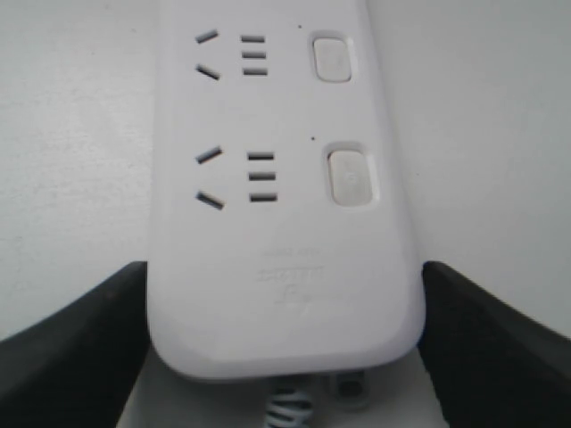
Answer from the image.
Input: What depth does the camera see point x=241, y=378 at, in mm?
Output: ~107 mm.
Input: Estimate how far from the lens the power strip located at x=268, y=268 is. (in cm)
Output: ~11.4 cm.
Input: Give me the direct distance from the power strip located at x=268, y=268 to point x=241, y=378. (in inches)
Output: ~1.1 in.
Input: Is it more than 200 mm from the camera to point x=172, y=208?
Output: Nope.
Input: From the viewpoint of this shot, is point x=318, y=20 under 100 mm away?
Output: Nope.
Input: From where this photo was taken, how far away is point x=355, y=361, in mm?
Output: ~111 mm.
